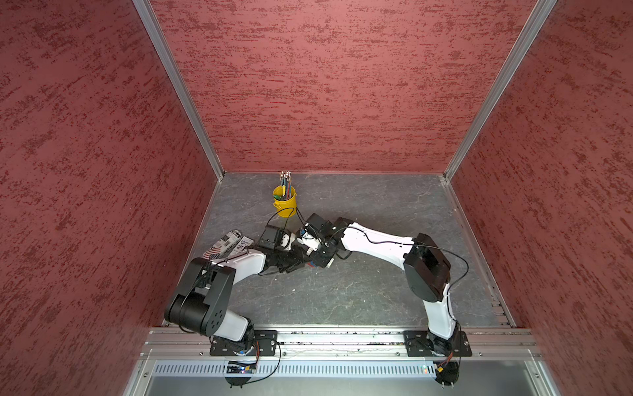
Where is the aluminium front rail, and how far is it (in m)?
(297, 345), 0.768 m
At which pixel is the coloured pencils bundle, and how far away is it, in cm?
(286, 181), 97.7 cm
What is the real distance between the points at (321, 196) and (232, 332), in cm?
67.8
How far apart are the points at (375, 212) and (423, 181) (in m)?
0.33
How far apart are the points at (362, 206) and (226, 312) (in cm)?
74.9
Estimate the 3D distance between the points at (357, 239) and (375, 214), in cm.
50.4
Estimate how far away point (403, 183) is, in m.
1.20
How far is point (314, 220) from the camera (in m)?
0.72
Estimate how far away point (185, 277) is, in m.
0.47
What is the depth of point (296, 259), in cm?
80.4
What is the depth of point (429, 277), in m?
0.50
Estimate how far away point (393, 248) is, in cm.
53.5
